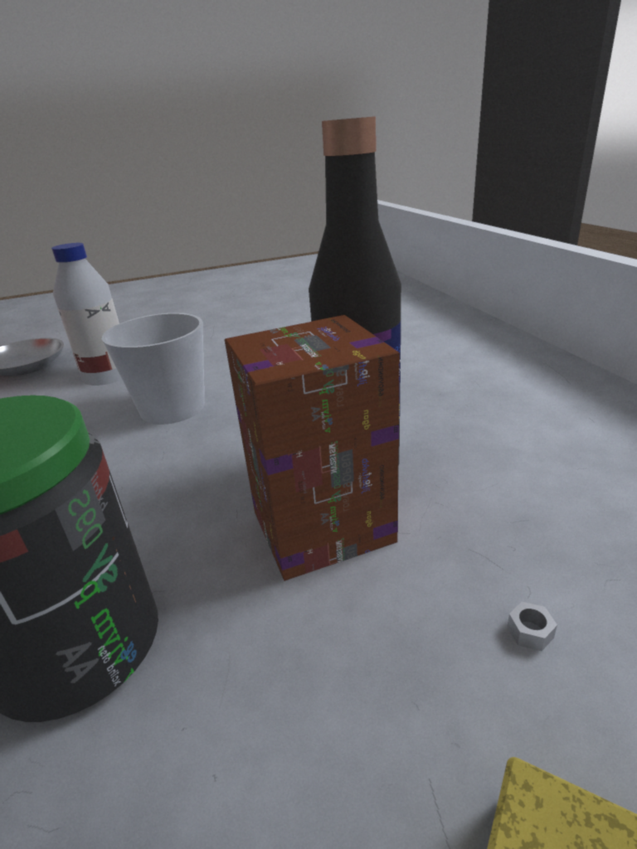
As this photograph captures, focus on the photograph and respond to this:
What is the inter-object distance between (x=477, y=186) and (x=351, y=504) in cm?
258.0

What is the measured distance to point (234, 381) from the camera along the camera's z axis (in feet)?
0.954

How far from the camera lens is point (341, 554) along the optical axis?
11.97 inches

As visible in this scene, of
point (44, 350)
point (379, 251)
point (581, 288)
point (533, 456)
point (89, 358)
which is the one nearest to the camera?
point (379, 251)

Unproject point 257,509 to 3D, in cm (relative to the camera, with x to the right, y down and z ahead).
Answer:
(-4.0, 5.6, 33.3)

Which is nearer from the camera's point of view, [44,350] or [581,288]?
[581,288]

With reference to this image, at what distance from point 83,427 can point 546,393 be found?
405mm

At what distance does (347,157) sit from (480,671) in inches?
10.80

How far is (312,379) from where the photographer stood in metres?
0.242

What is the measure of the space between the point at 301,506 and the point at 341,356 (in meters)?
0.084

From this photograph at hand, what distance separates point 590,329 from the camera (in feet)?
1.675

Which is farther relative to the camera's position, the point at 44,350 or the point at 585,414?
the point at 44,350

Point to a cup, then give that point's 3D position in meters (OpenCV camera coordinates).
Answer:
(161, 366), at (-0.135, -0.049, 0.435)

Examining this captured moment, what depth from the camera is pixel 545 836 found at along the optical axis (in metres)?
0.159

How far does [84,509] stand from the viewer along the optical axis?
0.204 metres

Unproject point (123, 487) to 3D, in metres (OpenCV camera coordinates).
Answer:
(-0.150, 0.048, 0.391)

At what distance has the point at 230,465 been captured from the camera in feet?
1.332

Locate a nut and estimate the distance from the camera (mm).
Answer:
(527, 633), 245 mm

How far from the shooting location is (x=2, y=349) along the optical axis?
0.633 meters
